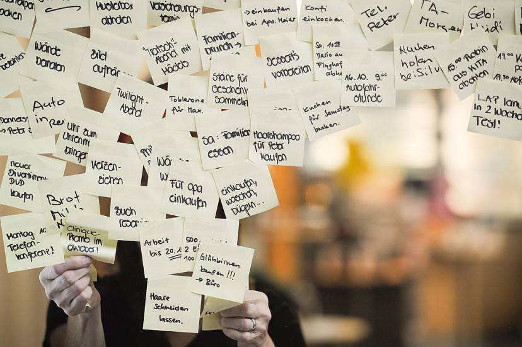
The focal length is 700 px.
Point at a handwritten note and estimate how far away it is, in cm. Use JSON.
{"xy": [467, 62], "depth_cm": 96.0}
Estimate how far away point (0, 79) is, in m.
0.947
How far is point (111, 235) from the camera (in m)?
0.953
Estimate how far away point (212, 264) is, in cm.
95.5
